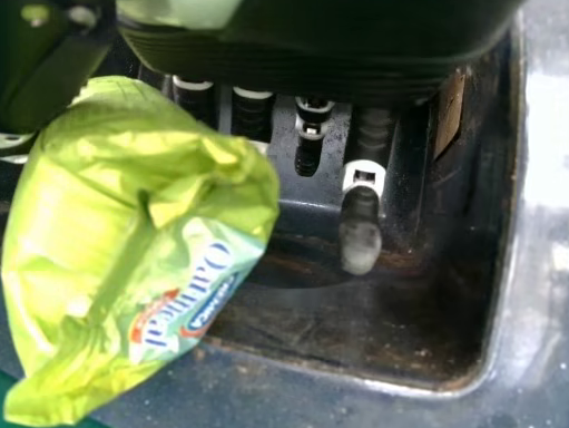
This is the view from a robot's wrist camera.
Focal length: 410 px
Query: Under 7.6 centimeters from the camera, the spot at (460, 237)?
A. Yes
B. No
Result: B
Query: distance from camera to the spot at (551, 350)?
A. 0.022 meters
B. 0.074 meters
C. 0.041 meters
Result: B
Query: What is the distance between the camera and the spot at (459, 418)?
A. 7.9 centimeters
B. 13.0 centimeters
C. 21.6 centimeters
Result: A
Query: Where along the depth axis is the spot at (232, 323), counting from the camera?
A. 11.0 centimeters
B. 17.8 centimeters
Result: A
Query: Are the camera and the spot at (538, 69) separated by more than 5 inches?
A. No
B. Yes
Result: A
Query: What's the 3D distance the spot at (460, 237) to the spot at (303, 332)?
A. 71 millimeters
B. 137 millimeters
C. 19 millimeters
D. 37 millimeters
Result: A
